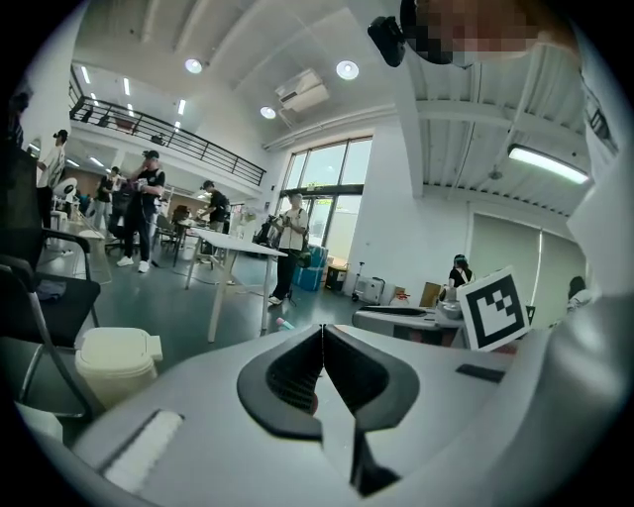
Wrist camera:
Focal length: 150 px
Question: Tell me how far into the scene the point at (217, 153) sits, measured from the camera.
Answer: approximately 408 cm

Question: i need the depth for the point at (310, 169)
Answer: approximately 473 cm

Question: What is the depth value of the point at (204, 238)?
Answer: approximately 90 cm

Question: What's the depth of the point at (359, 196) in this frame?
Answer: approximately 364 cm

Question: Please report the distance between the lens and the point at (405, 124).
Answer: approximately 114 cm

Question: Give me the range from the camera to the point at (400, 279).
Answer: approximately 268 cm

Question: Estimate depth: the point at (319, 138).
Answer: approximately 416 cm

